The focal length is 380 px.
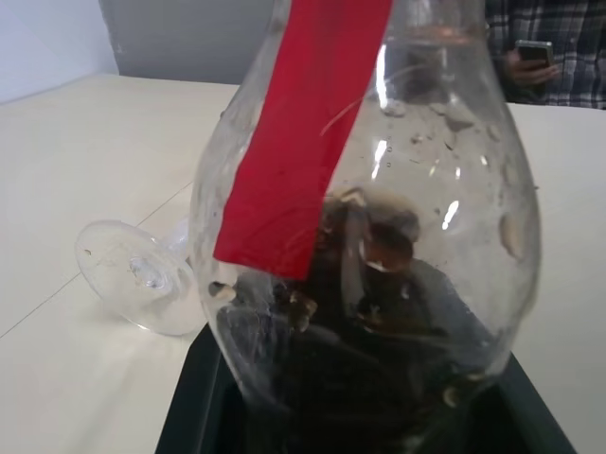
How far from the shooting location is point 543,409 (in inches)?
2.44

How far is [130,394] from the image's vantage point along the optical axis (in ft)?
0.615

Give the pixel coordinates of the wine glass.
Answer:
[143,274]

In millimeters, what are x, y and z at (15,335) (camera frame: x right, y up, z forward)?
(-176, -65, 218)

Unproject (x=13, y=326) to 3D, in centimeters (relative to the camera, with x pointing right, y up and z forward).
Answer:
(-18.1, -6.1, 22.3)

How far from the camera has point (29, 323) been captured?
0.739 ft

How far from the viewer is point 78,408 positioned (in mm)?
182

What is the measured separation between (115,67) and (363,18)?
33.57 inches

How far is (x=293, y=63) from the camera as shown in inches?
4.21

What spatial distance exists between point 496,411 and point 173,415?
0.055 metres

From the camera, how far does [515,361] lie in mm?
72

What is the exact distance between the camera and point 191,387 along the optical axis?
0.204 feet

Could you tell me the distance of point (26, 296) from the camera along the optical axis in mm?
244
